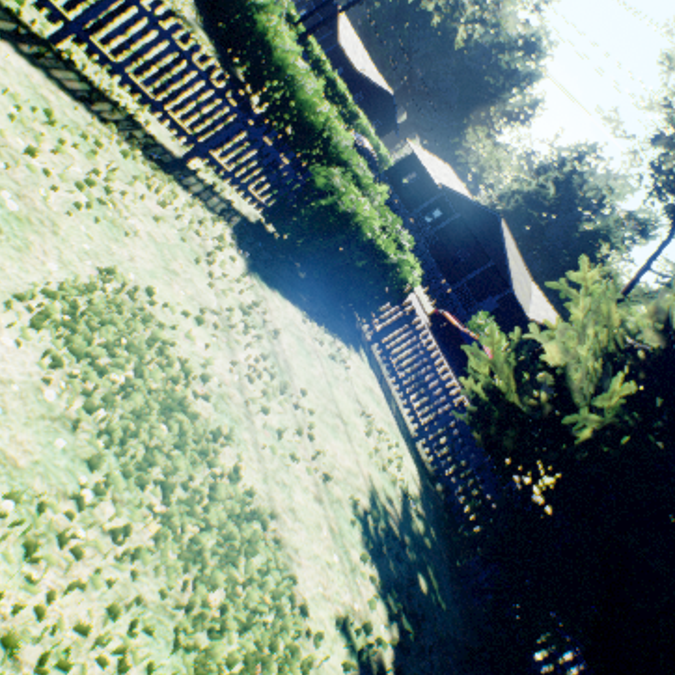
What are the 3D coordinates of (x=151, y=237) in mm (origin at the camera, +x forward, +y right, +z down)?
(6947, -2084, -1188)

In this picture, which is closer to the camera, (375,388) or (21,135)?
(21,135)

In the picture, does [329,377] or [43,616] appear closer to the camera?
[43,616]

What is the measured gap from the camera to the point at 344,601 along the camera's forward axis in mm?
6418

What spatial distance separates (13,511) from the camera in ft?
12.0

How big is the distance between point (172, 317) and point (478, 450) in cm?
745

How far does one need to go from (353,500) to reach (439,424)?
4802 millimetres

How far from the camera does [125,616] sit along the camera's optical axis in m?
3.99

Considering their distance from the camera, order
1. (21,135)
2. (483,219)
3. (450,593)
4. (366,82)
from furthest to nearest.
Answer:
(366,82) > (483,219) > (450,593) > (21,135)

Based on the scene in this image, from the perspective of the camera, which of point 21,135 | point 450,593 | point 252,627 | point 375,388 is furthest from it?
point 375,388

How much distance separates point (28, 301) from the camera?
4.63 metres

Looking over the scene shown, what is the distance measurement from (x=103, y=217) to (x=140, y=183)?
146cm

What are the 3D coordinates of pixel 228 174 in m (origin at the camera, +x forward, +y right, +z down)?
(9.92, -1.80, -2.79)

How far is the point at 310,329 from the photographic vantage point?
10.3 m

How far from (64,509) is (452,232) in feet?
152

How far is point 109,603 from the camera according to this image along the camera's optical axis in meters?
3.93

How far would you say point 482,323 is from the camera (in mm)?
30243

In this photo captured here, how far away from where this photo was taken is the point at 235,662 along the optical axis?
4.51 meters

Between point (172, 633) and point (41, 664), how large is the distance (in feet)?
3.33

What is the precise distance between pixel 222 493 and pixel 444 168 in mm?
53583

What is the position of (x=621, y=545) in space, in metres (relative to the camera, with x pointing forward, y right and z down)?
(9.33, 4.40, 3.11)

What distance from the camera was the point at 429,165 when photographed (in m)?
51.7

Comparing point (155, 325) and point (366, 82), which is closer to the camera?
point (155, 325)
